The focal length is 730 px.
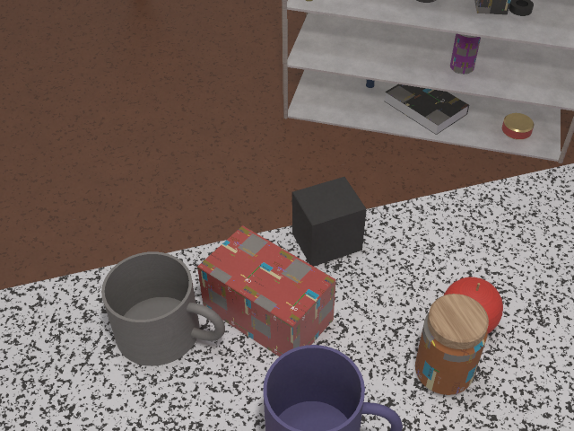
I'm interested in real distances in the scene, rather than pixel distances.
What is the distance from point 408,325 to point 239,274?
192 millimetres

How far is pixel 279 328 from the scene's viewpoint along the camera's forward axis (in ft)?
2.343

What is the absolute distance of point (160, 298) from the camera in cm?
80.2

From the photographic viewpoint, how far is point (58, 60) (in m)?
2.310

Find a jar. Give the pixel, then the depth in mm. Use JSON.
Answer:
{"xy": [451, 344], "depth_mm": 656}

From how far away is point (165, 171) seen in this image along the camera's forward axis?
196.1 cm

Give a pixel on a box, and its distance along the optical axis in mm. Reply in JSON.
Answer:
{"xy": [328, 221], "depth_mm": 789}

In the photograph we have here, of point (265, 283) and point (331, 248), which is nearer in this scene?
point (265, 283)

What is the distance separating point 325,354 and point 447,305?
0.414 ft

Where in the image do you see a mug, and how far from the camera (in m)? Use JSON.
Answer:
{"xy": [152, 297], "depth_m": 0.802}

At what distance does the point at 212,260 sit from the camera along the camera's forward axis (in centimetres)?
75.0

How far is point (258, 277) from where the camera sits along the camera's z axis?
734 mm

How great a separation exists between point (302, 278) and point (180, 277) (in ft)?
0.423

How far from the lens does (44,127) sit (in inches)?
82.24

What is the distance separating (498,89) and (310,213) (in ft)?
4.185

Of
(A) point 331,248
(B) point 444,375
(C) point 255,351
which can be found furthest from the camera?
(A) point 331,248

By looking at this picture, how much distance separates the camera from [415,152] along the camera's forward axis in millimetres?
2008

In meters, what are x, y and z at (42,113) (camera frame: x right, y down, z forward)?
(-0.701, -0.292, 2.130)

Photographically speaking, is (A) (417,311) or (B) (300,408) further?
(A) (417,311)

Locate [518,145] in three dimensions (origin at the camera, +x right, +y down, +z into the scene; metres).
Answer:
(0.650, -0.198, 2.017)
